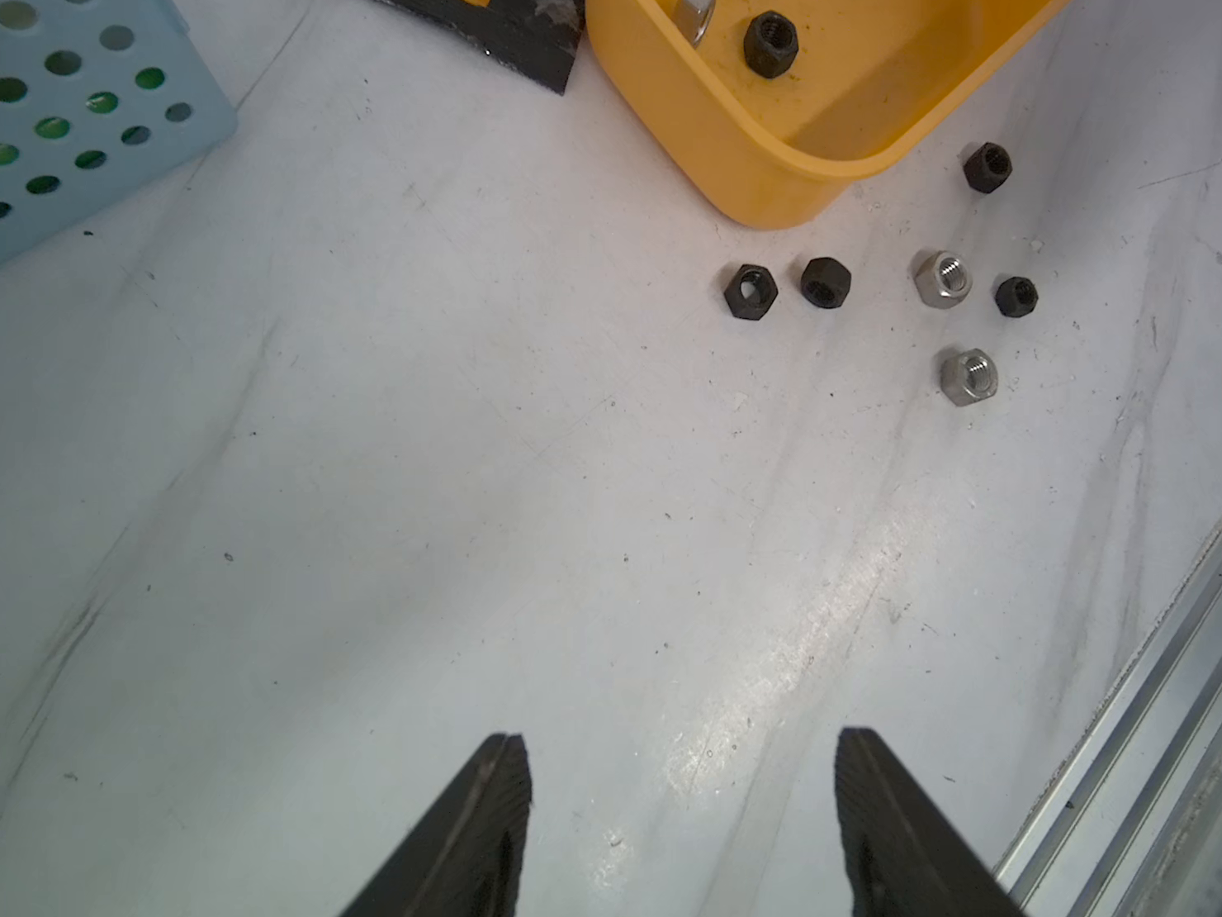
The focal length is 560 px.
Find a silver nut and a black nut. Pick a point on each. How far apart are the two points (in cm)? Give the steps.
Silver nut: pixel (967, 378), depth: about 27.3 cm
Black nut: pixel (769, 34), depth: about 27.5 cm
Difference in the image plane: about 18.7 cm
Depth difference = 27.5 - 27.3 = 0.2 cm
Total distance = sqrt(difference in the image plane^2 + depth difference^2) = sqrt(18.7^2 + 0.2^2) = 18.7 cm
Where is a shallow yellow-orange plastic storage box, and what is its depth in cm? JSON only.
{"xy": [912, 24], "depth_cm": 30.7}
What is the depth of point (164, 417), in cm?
19.3
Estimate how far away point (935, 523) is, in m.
0.27
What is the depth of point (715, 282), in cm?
25.6
